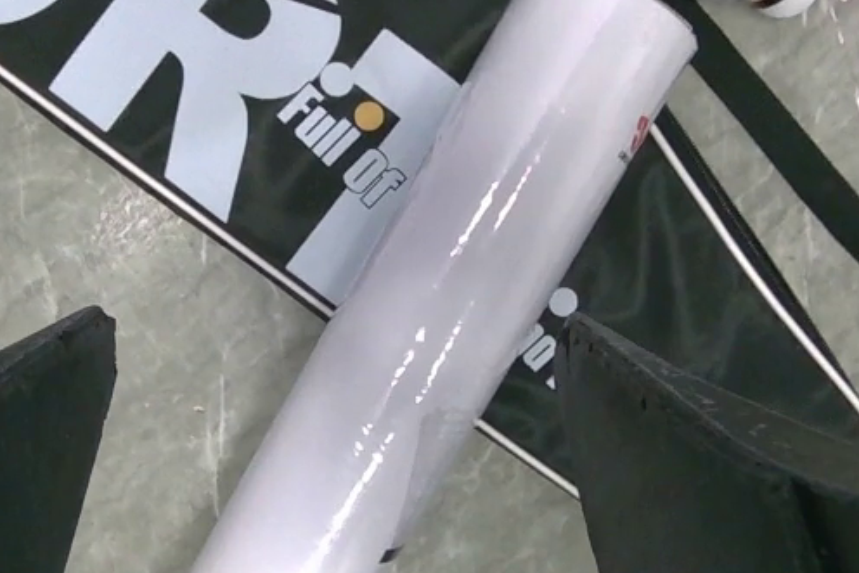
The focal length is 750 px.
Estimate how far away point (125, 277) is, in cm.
31.3
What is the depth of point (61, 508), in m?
0.12
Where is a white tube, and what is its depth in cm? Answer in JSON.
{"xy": [499, 213], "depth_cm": 24.8}
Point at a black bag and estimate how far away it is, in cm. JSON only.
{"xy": [153, 7], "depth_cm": 29.1}
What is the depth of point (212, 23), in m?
0.29
